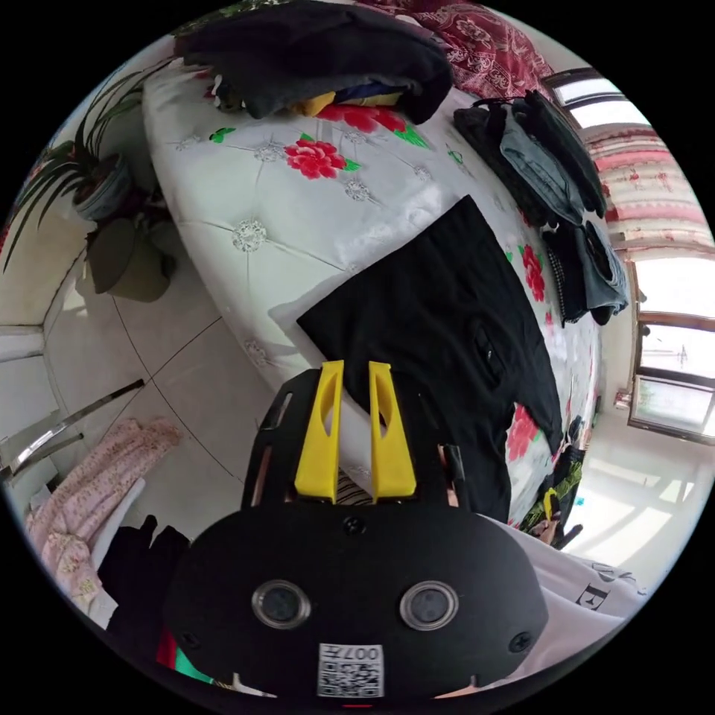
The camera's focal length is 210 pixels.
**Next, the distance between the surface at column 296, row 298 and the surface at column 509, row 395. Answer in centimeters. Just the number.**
45.5

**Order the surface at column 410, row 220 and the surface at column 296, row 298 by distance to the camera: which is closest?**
surface at column 296, row 298

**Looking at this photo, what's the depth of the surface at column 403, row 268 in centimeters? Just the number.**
26.1

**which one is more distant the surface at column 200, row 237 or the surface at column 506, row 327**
surface at column 506, row 327

